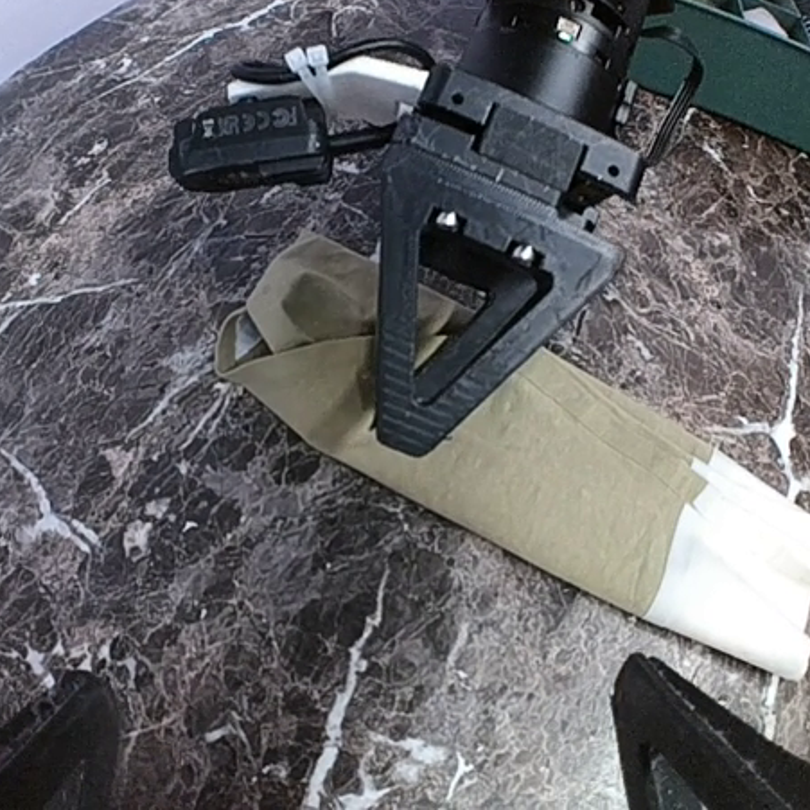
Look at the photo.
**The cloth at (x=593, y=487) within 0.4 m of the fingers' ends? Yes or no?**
yes

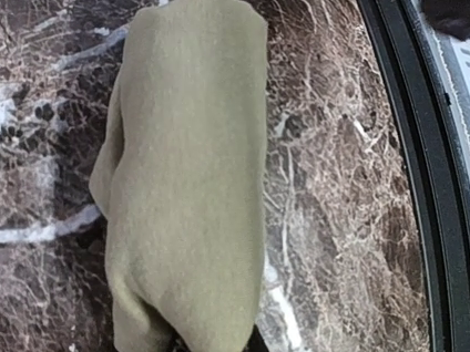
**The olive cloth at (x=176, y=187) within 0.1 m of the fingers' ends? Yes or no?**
yes

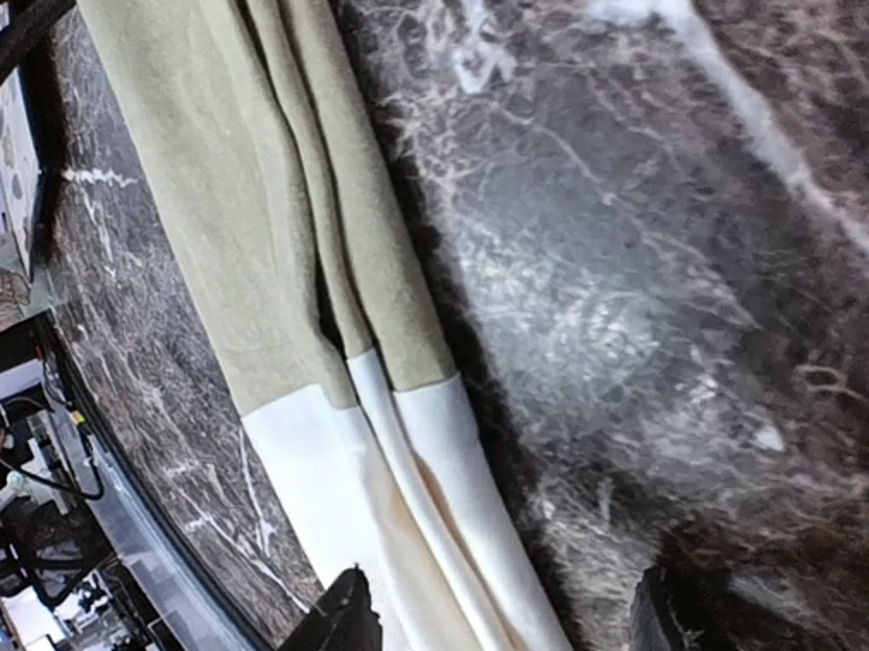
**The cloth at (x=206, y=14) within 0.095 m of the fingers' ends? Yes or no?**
no

